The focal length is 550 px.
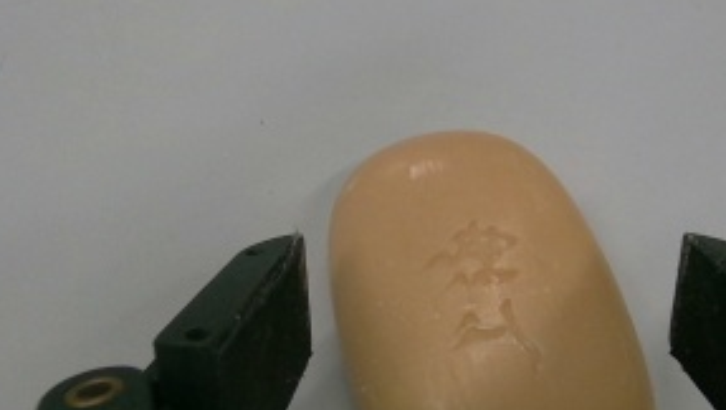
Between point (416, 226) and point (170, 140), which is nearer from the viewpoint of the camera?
point (416, 226)

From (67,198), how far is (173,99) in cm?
3.9

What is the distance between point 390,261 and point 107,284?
7.2 centimetres

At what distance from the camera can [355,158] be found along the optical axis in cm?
15.1

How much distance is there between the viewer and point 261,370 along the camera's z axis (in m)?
0.08

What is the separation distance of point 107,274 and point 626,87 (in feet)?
0.49

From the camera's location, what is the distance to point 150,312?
13.3 cm

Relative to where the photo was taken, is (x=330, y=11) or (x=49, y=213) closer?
(x=49, y=213)

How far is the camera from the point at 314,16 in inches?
7.05

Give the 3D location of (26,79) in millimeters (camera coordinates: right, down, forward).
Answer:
(-96, -36, 174)

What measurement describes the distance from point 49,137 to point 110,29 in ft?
0.14

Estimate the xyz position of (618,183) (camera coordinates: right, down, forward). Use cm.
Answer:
(6.8, -0.6, 14.0)

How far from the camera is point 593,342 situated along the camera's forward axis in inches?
3.75

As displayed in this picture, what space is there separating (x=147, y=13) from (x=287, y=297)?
0.435 feet

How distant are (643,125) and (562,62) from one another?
3.1 centimetres

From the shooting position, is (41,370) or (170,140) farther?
(170,140)

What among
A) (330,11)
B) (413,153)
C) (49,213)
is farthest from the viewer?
(330,11)

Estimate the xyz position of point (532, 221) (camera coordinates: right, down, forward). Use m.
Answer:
(0.035, 0.003, 0.109)

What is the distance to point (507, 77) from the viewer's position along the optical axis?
0.16 m

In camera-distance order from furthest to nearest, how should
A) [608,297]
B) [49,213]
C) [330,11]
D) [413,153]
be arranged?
[330,11]
[49,213]
[413,153]
[608,297]

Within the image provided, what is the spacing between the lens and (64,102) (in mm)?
168

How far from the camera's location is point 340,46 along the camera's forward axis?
0.17m

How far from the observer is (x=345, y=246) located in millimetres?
117
